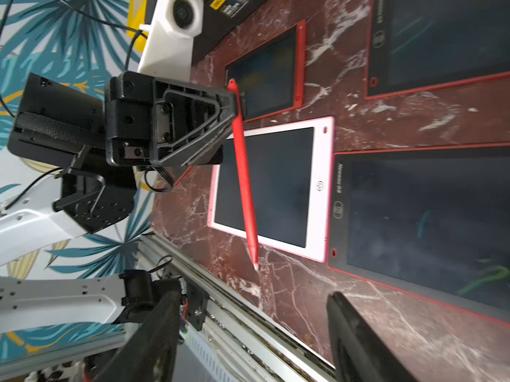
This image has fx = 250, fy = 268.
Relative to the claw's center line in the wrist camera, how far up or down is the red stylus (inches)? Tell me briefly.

1.5 inches up in the wrist view.

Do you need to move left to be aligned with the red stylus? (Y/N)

Y

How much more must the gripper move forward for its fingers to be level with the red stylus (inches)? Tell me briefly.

About 3.7 inches, forward only.

